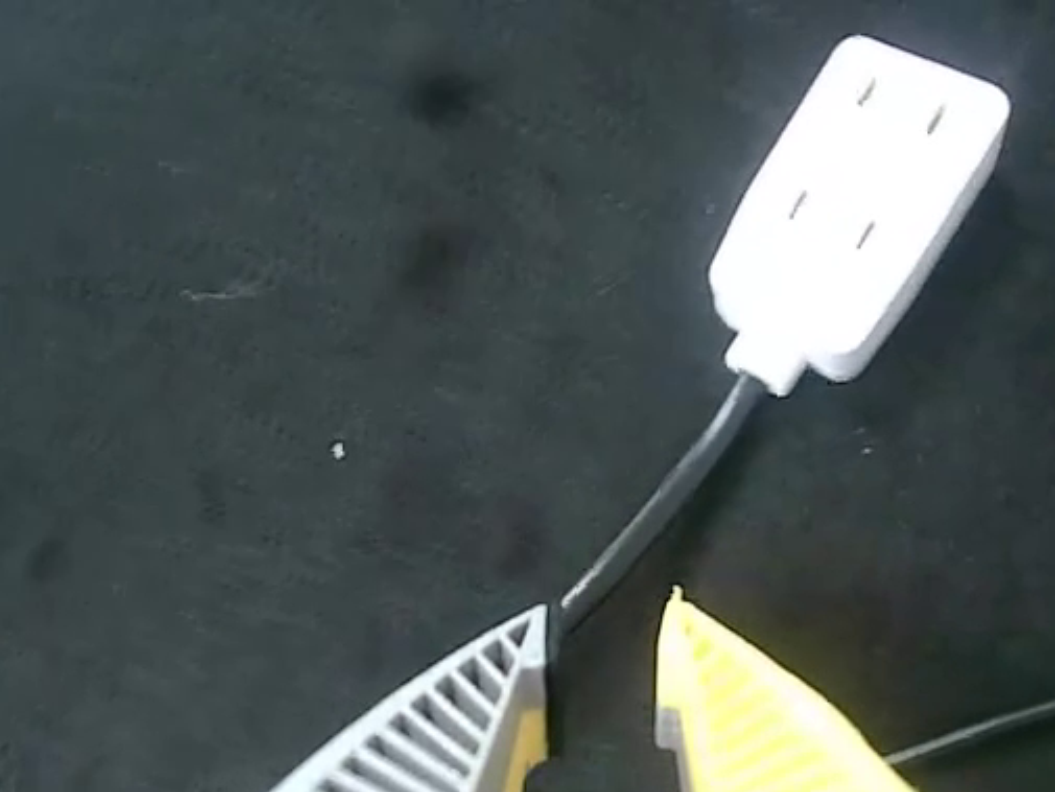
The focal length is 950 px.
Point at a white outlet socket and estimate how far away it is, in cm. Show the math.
Pixel: (859, 197)
Endpoints: (749, 375), (941, 64)
Size in the image = √((941 − 749)² + (375 − 64)²) = 365 px
Actual size ≈ 5.7 cm
Depth = focal length × actual size ÷ size in the image = 950 × 5.7 ÷ 365 = 14.8 cm
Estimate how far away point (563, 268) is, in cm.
18.3
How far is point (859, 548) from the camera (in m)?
0.159
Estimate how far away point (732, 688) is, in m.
0.113
